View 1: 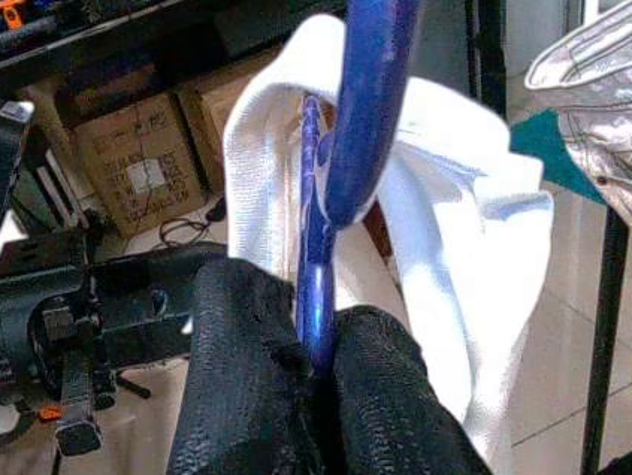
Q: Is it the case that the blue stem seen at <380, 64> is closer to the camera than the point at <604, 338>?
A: Yes.
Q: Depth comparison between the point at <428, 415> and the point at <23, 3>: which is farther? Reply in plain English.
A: Comparing the point at <428, 415> with the point at <23, 3>, the object at greater depth is the point at <23, 3>.
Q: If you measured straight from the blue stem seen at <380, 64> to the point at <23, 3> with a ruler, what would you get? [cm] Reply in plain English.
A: The straight-line distance between the blue stem seen at <380, 64> and the point at <23, 3> is 141.7 cm.
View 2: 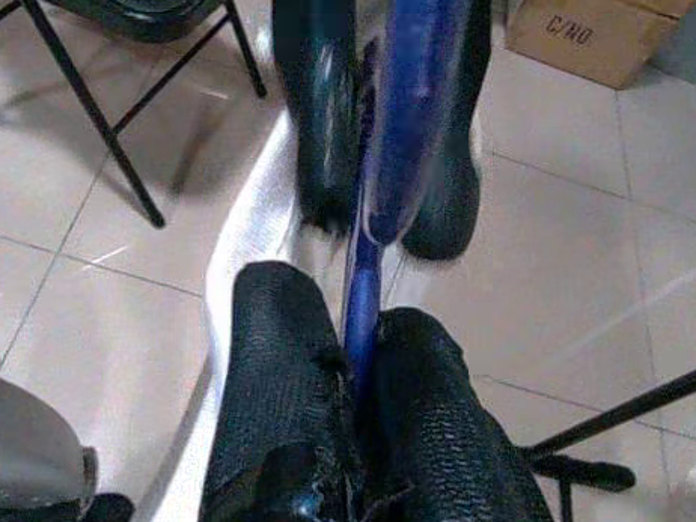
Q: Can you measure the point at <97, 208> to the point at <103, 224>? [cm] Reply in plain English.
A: The straight-line distance between the point at <97, 208> and the point at <103, 224> is 3.7 cm.
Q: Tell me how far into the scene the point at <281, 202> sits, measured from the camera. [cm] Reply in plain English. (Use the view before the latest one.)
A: The camera is separated from the point at <281, 202> by 12.4 cm.
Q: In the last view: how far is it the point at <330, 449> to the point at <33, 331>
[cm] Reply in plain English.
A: The straight-line distance between the point at <330, 449> and the point at <33, 331> is 95.6 cm.
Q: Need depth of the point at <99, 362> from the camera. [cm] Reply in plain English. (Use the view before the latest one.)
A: The range from the camera to the point at <99, 362> is 20.9 cm.
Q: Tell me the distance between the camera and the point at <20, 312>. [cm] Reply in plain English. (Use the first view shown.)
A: The depth at the point at <20, 312> is 19.2 cm.
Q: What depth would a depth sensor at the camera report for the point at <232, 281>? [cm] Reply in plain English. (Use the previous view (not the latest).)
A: The estimated depth of the point at <232, 281> from the camera is 8.2 cm.
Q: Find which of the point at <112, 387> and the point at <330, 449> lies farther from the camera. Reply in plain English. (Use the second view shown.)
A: Depth comparison of the point at <112, 387> and the point at <330, 449>: the farther is the point at <112, 387>.
